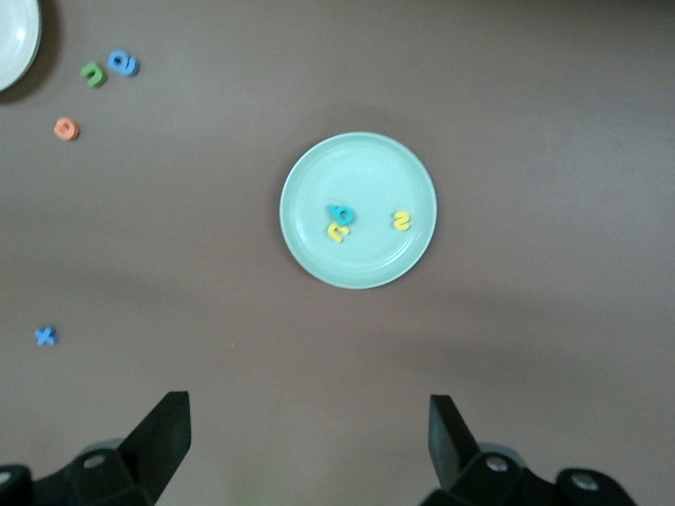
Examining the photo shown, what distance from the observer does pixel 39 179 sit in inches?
21.61

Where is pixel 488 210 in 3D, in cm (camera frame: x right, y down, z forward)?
(19.6, -5.9, 53.7)

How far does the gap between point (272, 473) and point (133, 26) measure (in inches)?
25.61

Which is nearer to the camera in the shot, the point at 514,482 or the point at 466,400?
the point at 514,482

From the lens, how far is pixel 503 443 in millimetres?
593

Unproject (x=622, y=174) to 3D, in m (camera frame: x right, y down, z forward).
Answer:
(0.366, -0.104, 0.523)

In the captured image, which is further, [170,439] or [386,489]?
[386,489]

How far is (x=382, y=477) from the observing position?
0.612 metres

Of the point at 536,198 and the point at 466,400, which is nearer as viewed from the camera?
the point at 536,198

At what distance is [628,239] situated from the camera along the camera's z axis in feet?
1.765

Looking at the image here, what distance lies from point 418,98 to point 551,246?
26.3cm

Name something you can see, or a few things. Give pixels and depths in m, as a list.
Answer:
- green plate [359, 258]: 0.551 m

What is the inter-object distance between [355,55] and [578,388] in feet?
1.795

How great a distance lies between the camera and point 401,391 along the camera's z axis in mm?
587

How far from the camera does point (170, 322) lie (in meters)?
0.582

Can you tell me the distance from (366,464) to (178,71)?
1.997ft

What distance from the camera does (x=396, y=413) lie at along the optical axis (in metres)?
0.593

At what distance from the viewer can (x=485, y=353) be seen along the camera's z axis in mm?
571
